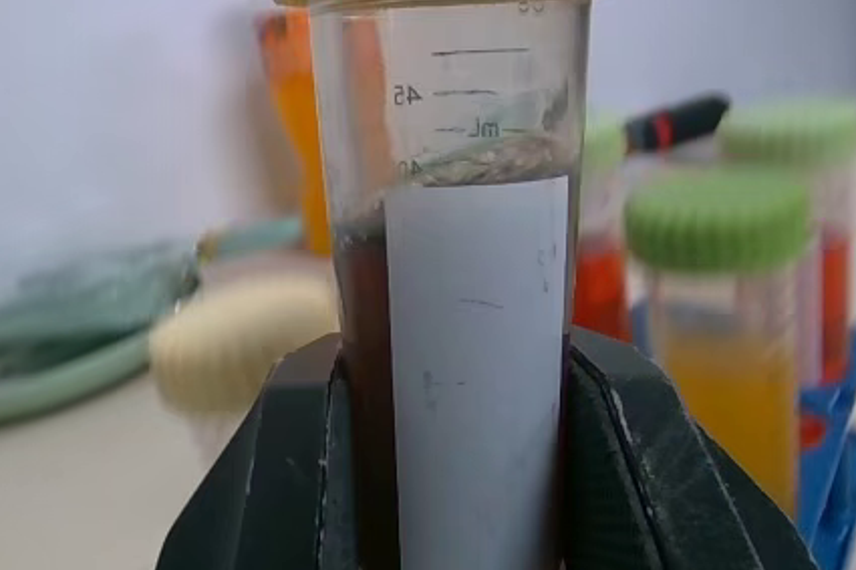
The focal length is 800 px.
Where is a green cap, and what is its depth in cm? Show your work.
Pixel: (726, 220)
Opposite edges: (625, 221), (808, 221)
Size in pixels = 808 - 625 = 183 px
Actual size: about 3.3 cm
Distance = focal length * actual size / size in pixels = 800 * 3.3 / 183 = 14.4 cm
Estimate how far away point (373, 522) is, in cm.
8.4
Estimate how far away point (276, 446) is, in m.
0.071
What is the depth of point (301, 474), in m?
0.067
